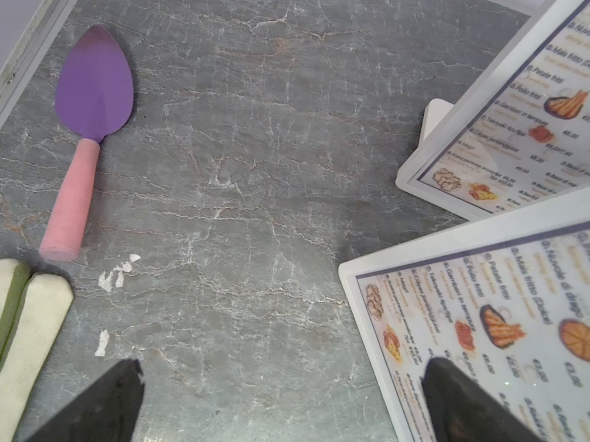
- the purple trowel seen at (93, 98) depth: 28.3 cm.
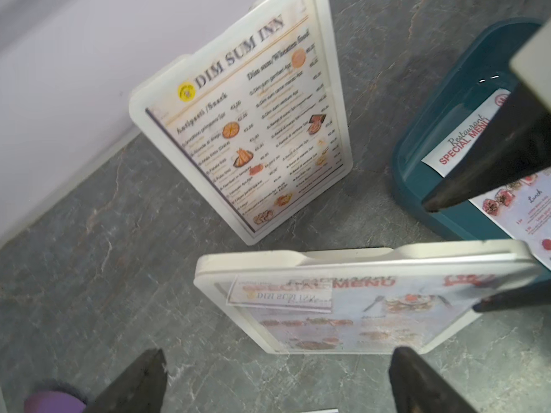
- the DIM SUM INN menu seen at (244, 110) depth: 23.9 cm.
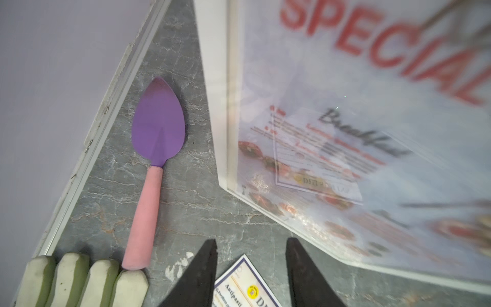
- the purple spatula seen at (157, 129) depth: 23.1 cm.
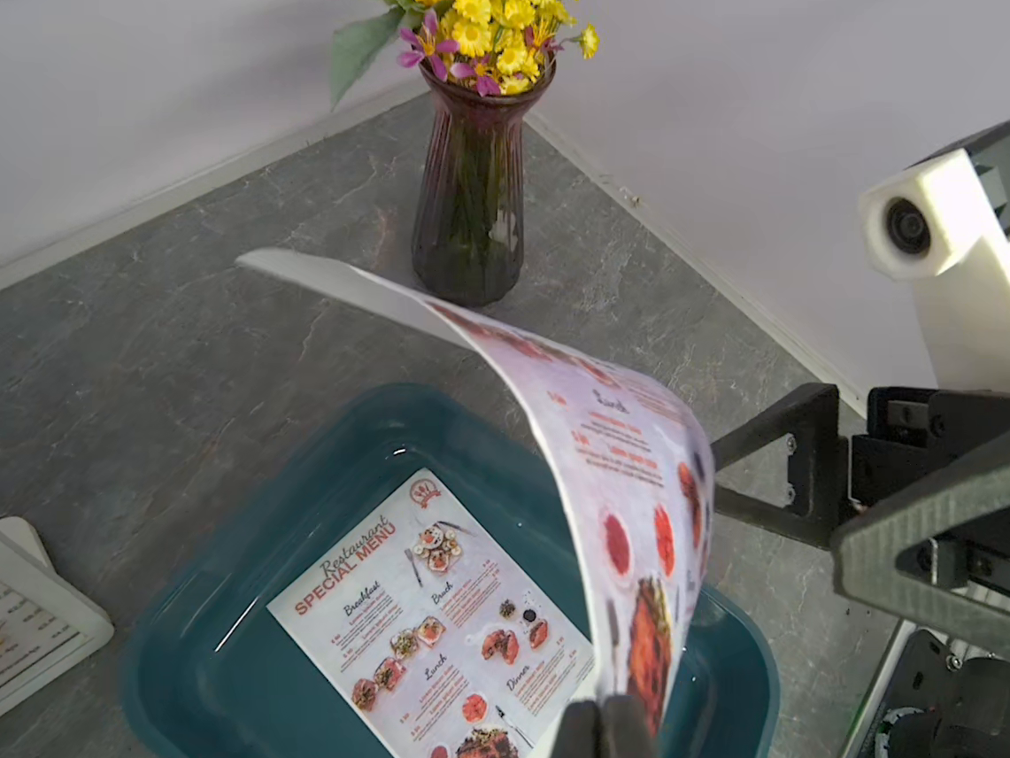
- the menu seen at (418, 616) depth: 43.0 cm.
